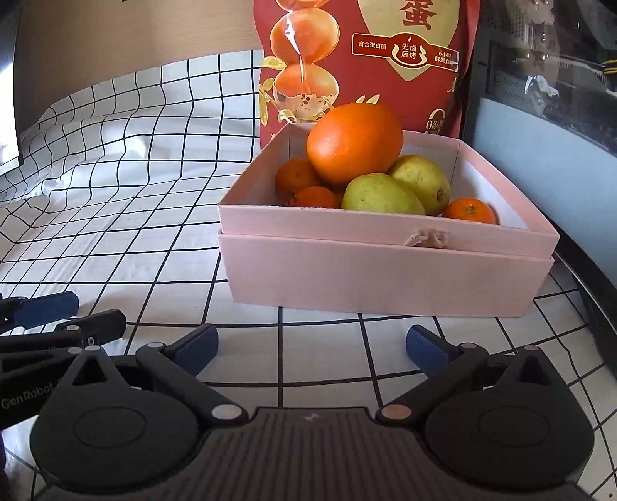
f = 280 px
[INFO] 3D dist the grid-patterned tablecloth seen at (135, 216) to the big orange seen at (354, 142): 0.240 m
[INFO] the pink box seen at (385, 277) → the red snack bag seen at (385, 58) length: 0.240 m
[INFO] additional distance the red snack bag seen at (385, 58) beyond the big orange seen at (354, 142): 0.044 m
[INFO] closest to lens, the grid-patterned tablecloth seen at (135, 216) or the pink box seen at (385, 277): The pink box
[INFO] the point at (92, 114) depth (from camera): 0.337 m
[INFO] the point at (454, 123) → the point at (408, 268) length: 0.244 m
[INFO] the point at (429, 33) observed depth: 0.213 m
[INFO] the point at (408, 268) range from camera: 0.145 m
